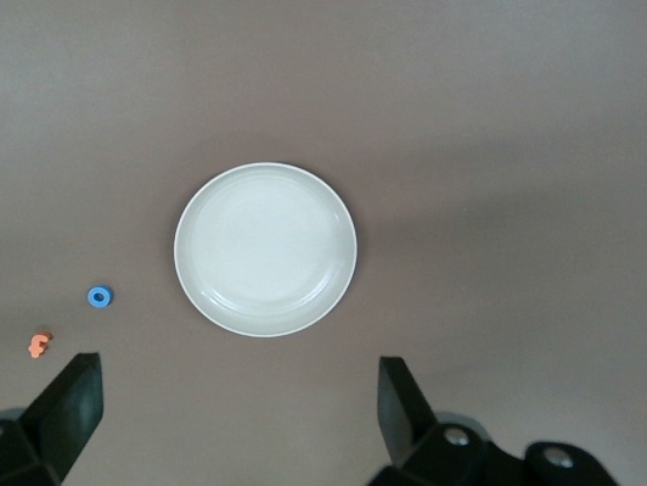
Prompt: Depth to the plate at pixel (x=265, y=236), please.
Options: 101.5 cm | 52.9 cm
Response: 52.9 cm

Prompt: Within 1.5 cm, is the end effector aimed at the plate?
Options: Yes | No
Response: No

